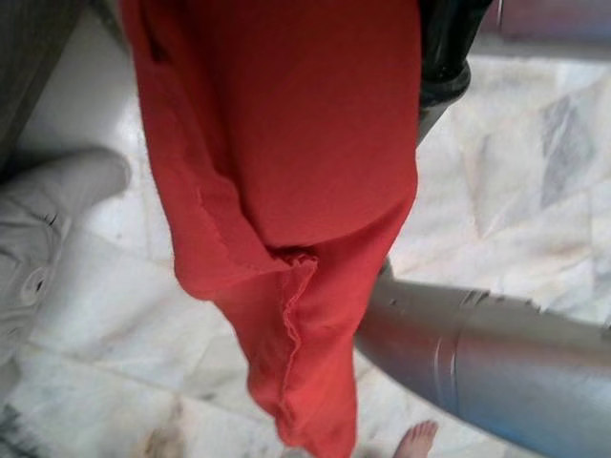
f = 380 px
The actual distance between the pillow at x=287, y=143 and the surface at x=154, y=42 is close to 2.8 centimetres.
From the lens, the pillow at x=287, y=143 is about 7.3 centimetres away.
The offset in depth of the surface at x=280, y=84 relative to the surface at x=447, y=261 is -84.3 centimetres.
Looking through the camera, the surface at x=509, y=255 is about 95.3 centimetres away.
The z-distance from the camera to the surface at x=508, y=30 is 21.1 centimetres.
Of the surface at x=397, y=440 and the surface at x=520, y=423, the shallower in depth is the surface at x=520, y=423.
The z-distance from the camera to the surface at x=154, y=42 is 6.1 centimetres.
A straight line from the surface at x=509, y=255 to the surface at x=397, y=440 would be 60.5 centimetres long.
